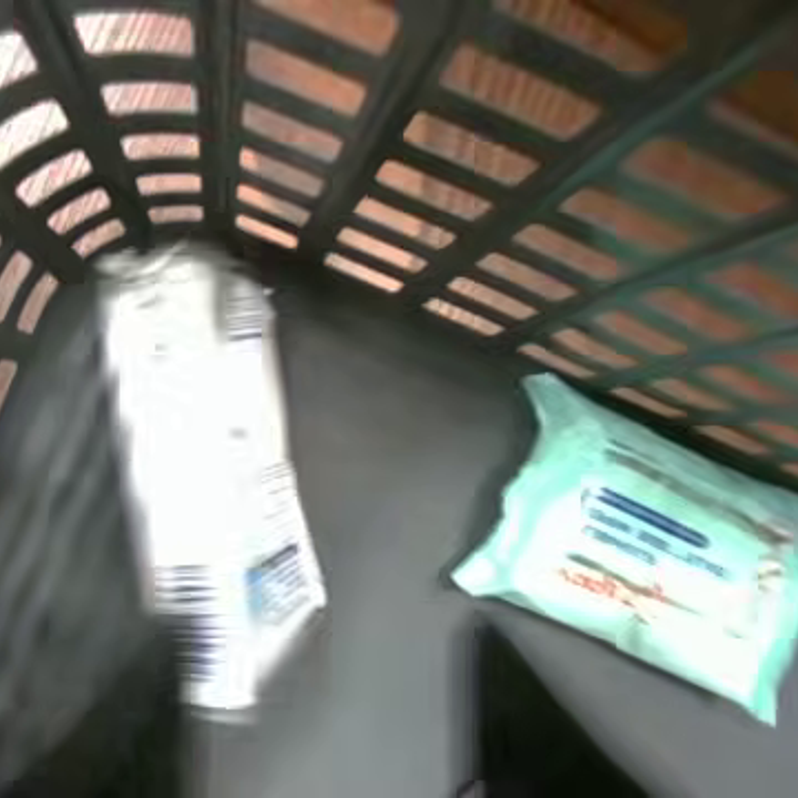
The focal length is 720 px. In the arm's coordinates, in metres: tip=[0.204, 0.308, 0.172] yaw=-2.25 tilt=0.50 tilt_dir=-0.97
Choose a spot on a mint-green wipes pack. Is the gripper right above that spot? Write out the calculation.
Mint-green wipes pack: at (648, 544)
Going straight down, the gripper lands at: (265, 514)
Gap right in the image ≈ 0.128 m
Gap up in the image ≈ -0.011 m
Image right, in the arm's axes = (cos(yaw), sin(yaw)) = (cos(-2.25), sin(-2.25)) = (-0.628, -0.778)
Image up, in the arm's axes = (-sin(yaw), cos(yaw)) = (0.778, -0.628)
Move = gap right · image right + gap up · image up = 0.128 · (-0.628, -0.778) + (-0.011) · (0.778, -0.628) = (-0.089, -0.093) m
Goal = tip + move = (0.204, 0.308) + (-0.089, -0.093) = (0.115, 0.215) m
Distance to move = √((-0.089)² + (-0.093)²) = 0.129 m
Lined up (within 0.02 m)? 0.129 ≥ 0.02, so no
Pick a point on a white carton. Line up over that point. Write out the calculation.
White carton: at (198, 479)
Going straight down, the gripper lands at: (265, 514)
Gap right in the image ≈ -0.021 m
Gap up in the image ≈ 0.011 m
Image right, in the arm's axes = (cos(yaw), sin(yaw)) = (cos(-2.25), sin(-2.25)) = (-0.628, -0.778)
Image up, in the arm's axes = (-sin(yaw), cos(yaw)) = (0.778, -0.628)
Move = gap right · image right + gap up · image up = -0.021 · (-0.628, -0.778) + 0.011 · (0.778, -0.628) = (0.022, 0.009) m
Goal = tip + move = (0.204, 0.308) + (0.022, 0.009) = (0.226, 0.317) m
Distance to move = √(0.022² + 0.009²) = 0.024 m
Lined up before moving (within 0.02 m)? 0.024 ≥ 0.02, so no
